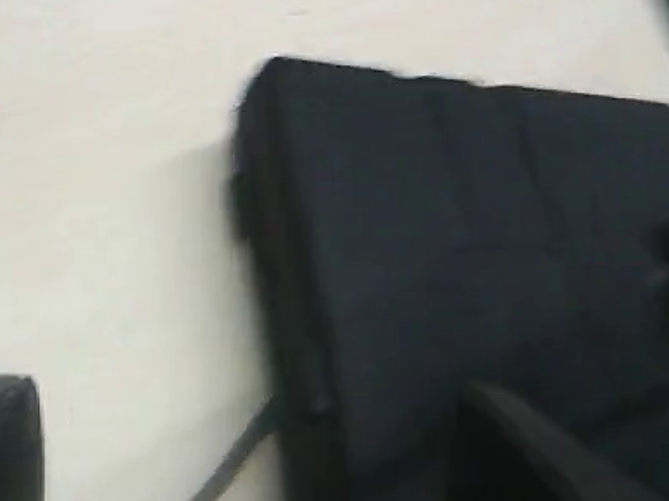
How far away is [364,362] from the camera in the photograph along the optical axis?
0.268m

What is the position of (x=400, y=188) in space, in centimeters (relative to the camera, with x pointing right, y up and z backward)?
(2.3, 2.2, -30.6)

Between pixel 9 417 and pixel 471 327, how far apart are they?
20.8 cm

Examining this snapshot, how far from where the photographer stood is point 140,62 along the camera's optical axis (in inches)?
15.09

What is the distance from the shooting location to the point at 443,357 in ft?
0.923

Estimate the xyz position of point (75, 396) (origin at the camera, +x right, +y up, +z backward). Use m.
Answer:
(-0.093, -0.053, -0.297)

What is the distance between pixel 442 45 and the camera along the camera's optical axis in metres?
0.465

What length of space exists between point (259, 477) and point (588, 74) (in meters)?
0.312

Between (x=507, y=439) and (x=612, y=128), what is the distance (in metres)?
0.295

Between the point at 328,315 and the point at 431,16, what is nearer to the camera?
the point at 328,315

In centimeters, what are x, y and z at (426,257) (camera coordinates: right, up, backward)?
(3.2, -0.2, -29.6)

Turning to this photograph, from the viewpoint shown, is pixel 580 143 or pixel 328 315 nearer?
pixel 328 315

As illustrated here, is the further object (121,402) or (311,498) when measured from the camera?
(121,402)

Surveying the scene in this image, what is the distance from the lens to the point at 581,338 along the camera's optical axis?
308 millimetres

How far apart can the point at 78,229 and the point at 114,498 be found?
106 millimetres

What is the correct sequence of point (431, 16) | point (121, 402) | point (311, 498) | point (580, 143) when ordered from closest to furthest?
point (311, 498) → point (121, 402) → point (580, 143) → point (431, 16)

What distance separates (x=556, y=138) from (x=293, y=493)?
0.594 ft

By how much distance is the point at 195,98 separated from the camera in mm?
384

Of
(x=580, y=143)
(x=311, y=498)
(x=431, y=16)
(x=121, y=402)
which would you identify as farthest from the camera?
(x=431, y=16)

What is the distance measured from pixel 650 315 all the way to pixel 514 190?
0.220 ft

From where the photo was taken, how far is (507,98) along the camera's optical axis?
35.2 centimetres

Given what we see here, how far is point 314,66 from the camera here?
321 millimetres

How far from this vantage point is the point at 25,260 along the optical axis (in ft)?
1.033
